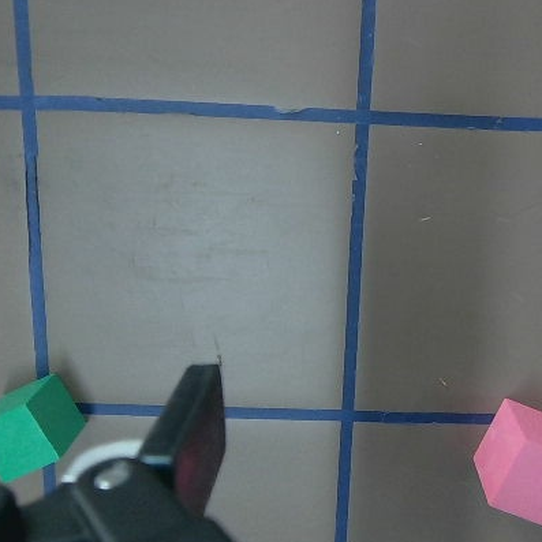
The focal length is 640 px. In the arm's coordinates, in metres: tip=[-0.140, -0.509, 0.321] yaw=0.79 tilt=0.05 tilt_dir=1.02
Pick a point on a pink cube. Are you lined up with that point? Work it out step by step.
Pink cube: at (534, 463)
Spot straight below the gripper: (369, 190)
Error right in the picture ≈ 0.112 m
Error up in the picture ≈ -0.189 m
Picture right, in the arm's axes = (cos(yaw), sin(yaw)) = (cos(0.79), sin(0.79)) = (0.704, 0.710)
Picture up, in the arm's axes = (-sin(yaw), cos(yaw)) = (-0.710, 0.704)
Move = error right × picture right + error up × picture up = 0.112 × (0.704, 0.710) + (-0.189) × (-0.710, 0.704) = (0.213, -0.054) m
Goal = tip + move = (-0.140, -0.509) + (0.213, -0.054) = (0.073, -0.563) m
Distance to move = √(0.213² + (-0.054)²) = 0.220 m
Lined up (within 0.02 m)? 0.220 ≥ 0.02, so no
